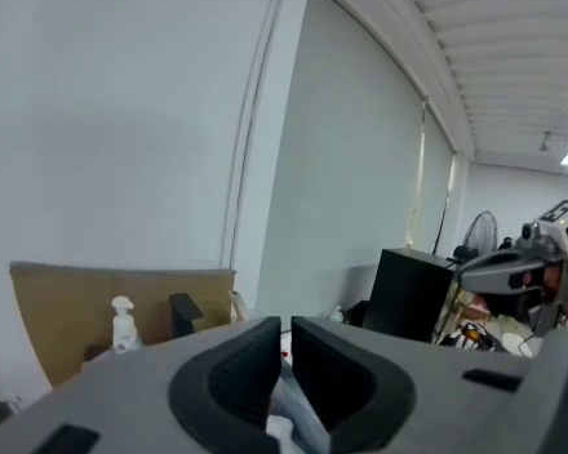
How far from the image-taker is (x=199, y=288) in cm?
49.4

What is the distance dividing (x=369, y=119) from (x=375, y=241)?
896mm

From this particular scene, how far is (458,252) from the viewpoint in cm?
132.5

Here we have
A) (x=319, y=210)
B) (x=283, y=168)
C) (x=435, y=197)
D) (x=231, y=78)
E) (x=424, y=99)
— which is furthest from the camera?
(x=435, y=197)

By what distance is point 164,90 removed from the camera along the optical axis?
372 mm

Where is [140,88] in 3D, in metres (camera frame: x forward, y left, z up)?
(0.338, 0.345, 0.329)

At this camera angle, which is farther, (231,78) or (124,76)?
(231,78)

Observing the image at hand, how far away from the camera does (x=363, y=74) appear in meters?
1.01

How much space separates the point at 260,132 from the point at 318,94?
569 mm

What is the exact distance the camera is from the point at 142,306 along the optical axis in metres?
0.41

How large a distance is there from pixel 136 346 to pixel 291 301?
806 mm

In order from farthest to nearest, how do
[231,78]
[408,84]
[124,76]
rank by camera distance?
1. [408,84]
2. [231,78]
3. [124,76]

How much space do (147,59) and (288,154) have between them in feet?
2.06

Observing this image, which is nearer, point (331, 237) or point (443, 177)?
point (331, 237)

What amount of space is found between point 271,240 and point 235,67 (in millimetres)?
682

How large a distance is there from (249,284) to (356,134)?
3.397ft

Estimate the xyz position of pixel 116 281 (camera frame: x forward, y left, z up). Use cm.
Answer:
(37.1, 39.6, -13.4)

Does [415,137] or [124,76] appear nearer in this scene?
[124,76]

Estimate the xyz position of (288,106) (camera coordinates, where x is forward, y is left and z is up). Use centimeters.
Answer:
(78.0, -2.1, 53.9)

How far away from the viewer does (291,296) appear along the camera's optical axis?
1032 millimetres

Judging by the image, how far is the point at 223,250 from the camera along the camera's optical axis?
0.54 metres

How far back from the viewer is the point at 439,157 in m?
2.19

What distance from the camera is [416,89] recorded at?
1.49 m
